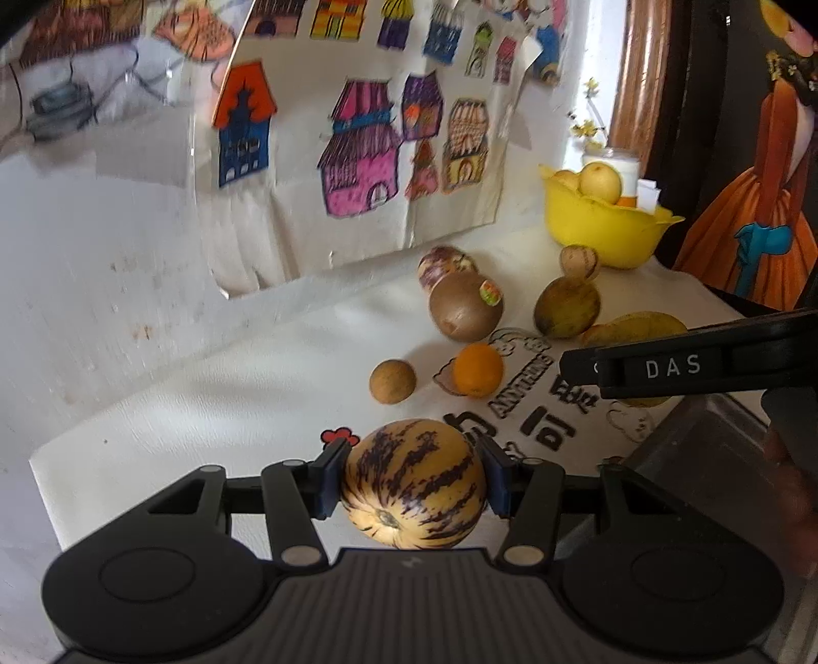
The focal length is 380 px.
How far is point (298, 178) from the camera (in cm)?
23.8
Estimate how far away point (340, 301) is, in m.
0.322
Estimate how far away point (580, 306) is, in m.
0.288
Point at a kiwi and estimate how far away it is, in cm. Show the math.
Pixel: (464, 303)
Edge pixels: (440, 280), (491, 331)
Span in pixels = √((491 - 440)² + (331 - 280)²) = 72 px
Real span ≈ 5.4 cm
Distance = focal length × real span / span in pixels = 380 × 5.4 / 72 = 28.5 cm
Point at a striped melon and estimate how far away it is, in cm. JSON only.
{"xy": [413, 485], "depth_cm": 10.8}
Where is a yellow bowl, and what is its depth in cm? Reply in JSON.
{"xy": [626, 236], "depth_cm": 40.3}
